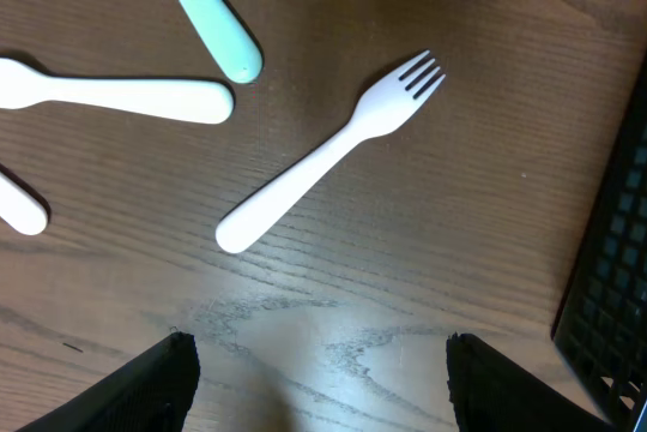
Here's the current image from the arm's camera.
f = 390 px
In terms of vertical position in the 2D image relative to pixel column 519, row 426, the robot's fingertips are further up.
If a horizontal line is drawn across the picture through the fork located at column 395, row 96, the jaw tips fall below it.
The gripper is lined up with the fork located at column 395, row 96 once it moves 4.2 cm to the right and 3.9 cm up.
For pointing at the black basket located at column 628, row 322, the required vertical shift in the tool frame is down.
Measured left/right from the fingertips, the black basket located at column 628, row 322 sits 14.8 cm to the right.
